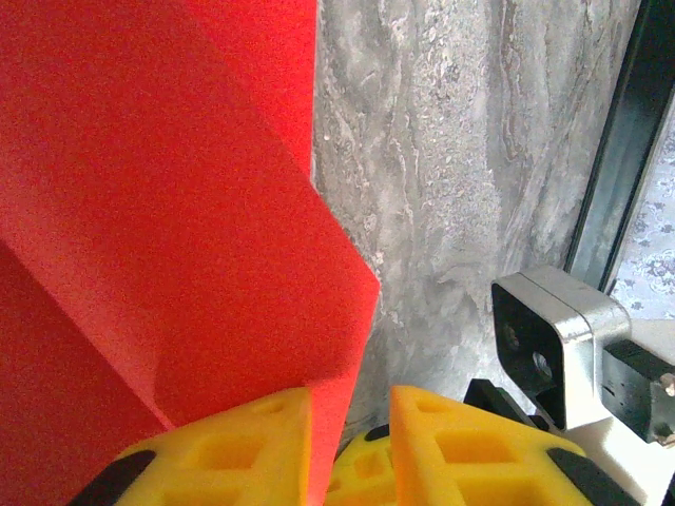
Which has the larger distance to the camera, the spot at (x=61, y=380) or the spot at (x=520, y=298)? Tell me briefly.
The farther one is the spot at (x=520, y=298).
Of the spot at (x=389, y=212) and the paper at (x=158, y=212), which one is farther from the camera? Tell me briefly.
The spot at (x=389, y=212) lies farther out.
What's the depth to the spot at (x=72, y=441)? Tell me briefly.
Depth: 6.5 cm.
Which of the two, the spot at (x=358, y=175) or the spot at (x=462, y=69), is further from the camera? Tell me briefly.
Farther: the spot at (x=462, y=69)
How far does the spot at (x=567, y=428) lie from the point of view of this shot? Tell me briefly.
12.8 cm from the camera.
